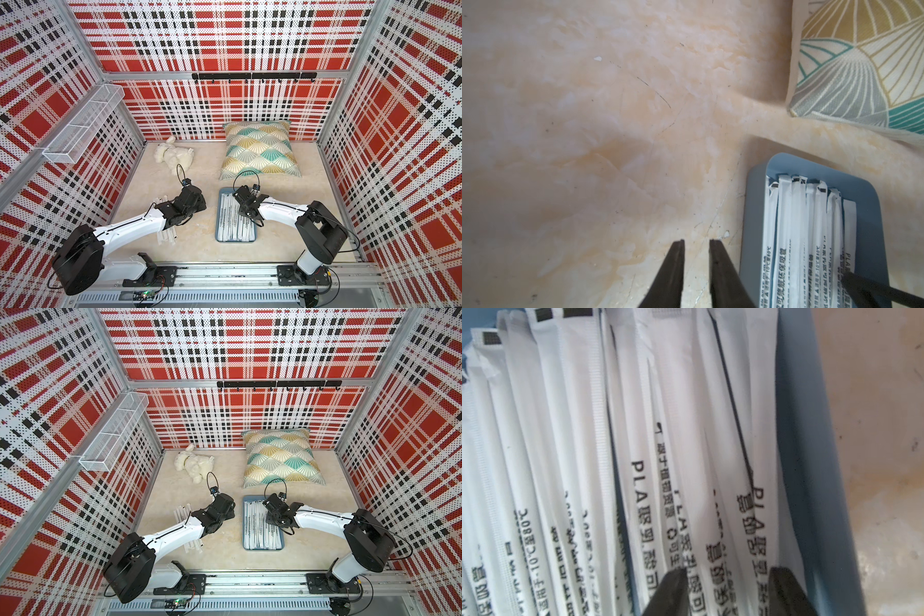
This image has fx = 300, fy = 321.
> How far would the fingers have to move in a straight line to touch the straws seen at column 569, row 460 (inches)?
It measures 3.1 inches.
